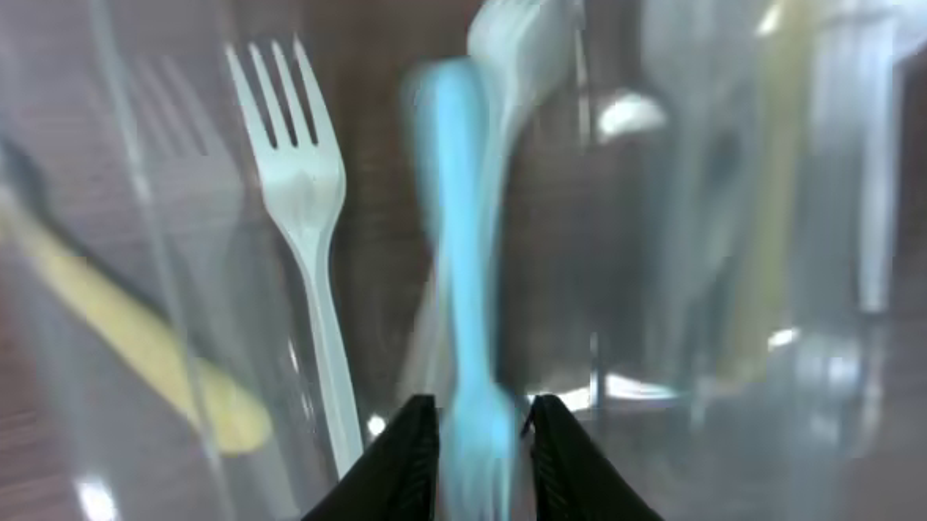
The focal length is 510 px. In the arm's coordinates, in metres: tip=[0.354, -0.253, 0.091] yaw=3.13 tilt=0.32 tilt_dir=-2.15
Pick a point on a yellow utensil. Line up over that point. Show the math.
Yellow utensil: at (136, 340)
Where the gripper would land: (442, 281)
Offset right in the picture ~ -0.109 m
Offset up in the picture ~ -0.019 m
Picture right, in the arm's axes = (cos(yaw), sin(yaw)) = (cos(3.13), sin(3.13)) = (-1.000, 0.012)
Picture up, in the arm's axes = (-sin(yaw), cos(yaw)) = (-0.012, -1.000)
Move = offset right * picture right + offset up * picture up = -0.109 * (-1.000, 0.012) + (-0.019) * (-0.012, -1.000) = (0.109, 0.018) m
Goal = tip + move = (0.354, -0.253) + (0.109, 0.018) = (0.463, -0.235) m
Length of the move = sqrt(0.109**2 + 0.018**2) = 0.110 m
Lined up already (within 0.02 m)? 0.110 >= 0.02, so no
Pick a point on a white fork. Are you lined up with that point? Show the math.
White fork: at (298, 206)
Where the gripper would land: (442, 281)
Offset right in the picture ~ -0.050 m
Offset up in the picture ~ 0.027 m
Picture right, in the arm's axes = (cos(yaw), sin(yaw)) = (cos(3.13), sin(3.13)) = (-1.000, 0.012)
Picture up, in the arm's axes = (-sin(yaw), cos(yaw)) = (-0.012, -1.000)
Move = offset right * picture right + offset up * picture up = -0.050 * (-1.000, 0.012) + 0.027 * (-0.012, -1.000) = (0.050, -0.028) m
Goal = tip + move = (0.354, -0.253) + (0.050, -0.028) = (0.404, -0.281) m
Length of the move = sqrt(0.050**2 + (-0.028)**2) = 0.057 m
Lined up (within 0.02 m)? 0.057 >= 0.02, so no
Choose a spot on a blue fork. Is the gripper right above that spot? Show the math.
Blue fork: at (455, 222)
Where the gripper would land: (442, 281)
Offset right in the picture ~ 0.004 m
Offset up in the picture ~ 0.022 m
Picture right, in the arm's axes = (cos(yaw), sin(yaw)) = (cos(3.13), sin(3.13)) = (-1.000, 0.012)
Picture up, in the arm's axes = (-sin(yaw), cos(yaw)) = (-0.012, -1.000)
Move = offset right * picture right + offset up * picture up = 0.004 * (-1.000, 0.012) + 0.022 * (-0.012, -1.000) = (-0.004, -0.022) m
Goal = tip + move = (0.354, -0.253) + (-0.004, -0.022) = (0.350, -0.275) m
Length of the move = sqrt((-0.004)**2 + (-0.022)**2) = 0.022 m
Lined up (within 0.02 m)? 0.022 >= 0.02, so no
